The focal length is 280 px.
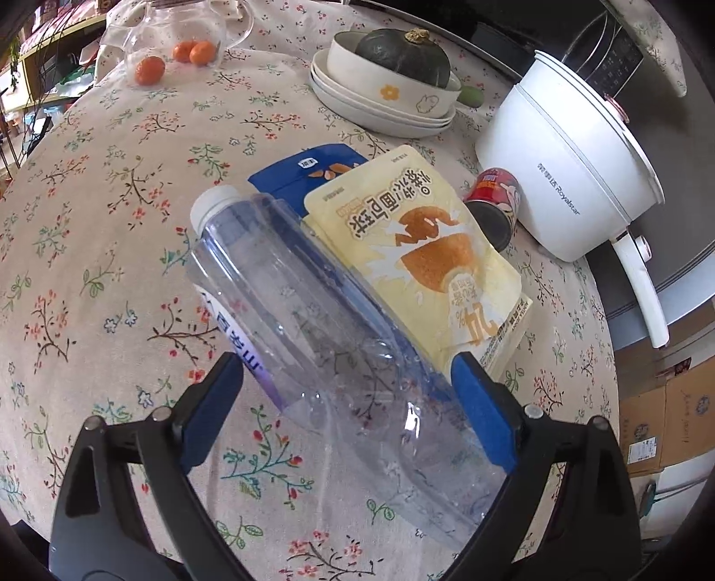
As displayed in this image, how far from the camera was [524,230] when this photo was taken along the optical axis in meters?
0.263

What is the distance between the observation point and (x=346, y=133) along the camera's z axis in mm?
237

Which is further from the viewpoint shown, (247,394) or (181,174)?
(181,174)

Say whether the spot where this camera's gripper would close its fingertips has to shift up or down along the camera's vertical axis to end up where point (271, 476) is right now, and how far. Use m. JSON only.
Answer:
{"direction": "down", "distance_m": 0.063}

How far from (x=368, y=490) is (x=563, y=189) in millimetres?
294

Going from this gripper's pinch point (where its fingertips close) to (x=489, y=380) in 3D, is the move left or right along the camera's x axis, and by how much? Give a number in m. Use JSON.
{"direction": "right", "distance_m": 0.053}

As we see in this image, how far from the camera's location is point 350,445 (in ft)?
0.417

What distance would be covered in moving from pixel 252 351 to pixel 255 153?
6.38 inches

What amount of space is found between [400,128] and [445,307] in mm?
187

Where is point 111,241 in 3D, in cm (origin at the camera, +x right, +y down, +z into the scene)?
(-15.4, -2.6, 13.0)

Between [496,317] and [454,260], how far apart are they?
0.043 metres

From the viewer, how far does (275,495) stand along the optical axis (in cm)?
10.4

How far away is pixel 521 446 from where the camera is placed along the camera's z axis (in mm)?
57

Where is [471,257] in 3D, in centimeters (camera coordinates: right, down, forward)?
(7.5, -1.4, 15.1)

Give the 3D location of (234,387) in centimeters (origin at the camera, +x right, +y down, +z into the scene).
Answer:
(-4.5, 4.3, 9.9)

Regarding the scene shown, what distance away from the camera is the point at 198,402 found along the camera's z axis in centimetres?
7.3

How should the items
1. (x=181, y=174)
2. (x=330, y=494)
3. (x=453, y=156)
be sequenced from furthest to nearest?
(x=453, y=156) > (x=181, y=174) > (x=330, y=494)

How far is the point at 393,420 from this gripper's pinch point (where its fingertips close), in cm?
5.2

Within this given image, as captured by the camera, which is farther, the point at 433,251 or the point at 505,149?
the point at 505,149

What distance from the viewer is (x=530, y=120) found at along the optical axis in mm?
194

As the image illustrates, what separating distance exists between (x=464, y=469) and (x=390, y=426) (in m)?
0.065

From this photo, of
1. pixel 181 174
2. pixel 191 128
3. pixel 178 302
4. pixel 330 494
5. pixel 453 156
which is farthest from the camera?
pixel 453 156

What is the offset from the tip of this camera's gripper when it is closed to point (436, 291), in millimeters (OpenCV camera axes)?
(47, -30, 6)

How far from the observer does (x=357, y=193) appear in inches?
5.50

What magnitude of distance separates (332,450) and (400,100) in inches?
10.77

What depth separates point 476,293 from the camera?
0.473 ft

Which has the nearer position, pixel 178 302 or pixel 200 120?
pixel 178 302
